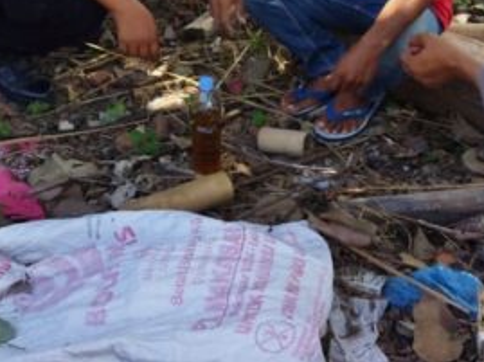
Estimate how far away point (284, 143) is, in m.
3.586
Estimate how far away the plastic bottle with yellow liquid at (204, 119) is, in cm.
339.8
